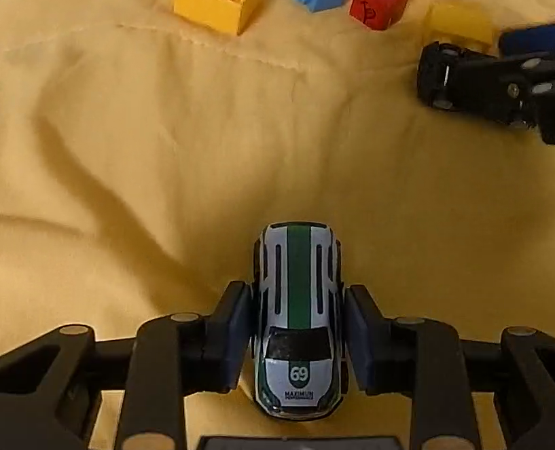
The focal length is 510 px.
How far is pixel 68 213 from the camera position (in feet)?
0.505

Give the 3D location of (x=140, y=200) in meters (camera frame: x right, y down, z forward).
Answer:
(-0.046, -0.008, 0.167)

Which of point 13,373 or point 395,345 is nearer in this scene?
point 13,373

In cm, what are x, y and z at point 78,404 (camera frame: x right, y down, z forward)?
(-3.4, 3.2, 7.9)

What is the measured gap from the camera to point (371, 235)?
0.180 metres

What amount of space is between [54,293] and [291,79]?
12.4cm

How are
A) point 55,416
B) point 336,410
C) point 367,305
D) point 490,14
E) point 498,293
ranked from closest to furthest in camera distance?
point 55,416 < point 367,305 < point 336,410 < point 498,293 < point 490,14

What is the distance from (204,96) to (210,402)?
0.367ft

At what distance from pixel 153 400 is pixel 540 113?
13.9 cm

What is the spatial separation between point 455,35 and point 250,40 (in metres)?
0.095

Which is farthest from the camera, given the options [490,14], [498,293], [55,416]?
[490,14]

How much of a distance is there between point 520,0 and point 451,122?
11.0 cm

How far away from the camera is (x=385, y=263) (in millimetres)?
177

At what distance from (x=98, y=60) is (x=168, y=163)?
56 mm

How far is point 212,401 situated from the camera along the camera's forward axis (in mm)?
143

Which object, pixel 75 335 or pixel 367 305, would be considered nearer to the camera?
pixel 75 335

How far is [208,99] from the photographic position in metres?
0.188

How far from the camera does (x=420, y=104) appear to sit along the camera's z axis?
8.15 inches

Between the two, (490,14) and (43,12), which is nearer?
(43,12)

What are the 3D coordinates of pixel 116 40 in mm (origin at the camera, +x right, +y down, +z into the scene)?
(-67, -75, 190)

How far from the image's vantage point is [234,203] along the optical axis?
17.4cm

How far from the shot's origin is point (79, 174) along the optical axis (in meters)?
0.165

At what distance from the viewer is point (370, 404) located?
0.504 feet
